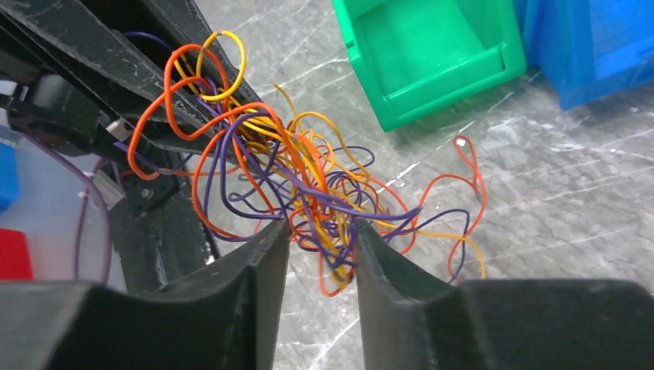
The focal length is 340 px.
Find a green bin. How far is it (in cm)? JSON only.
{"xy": [434, 49], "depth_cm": 32.6}
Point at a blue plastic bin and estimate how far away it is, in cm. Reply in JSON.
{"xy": [10, 192], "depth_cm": 54.0}
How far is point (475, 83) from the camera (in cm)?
26.3
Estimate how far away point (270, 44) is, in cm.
42.6
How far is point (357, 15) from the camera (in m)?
0.377
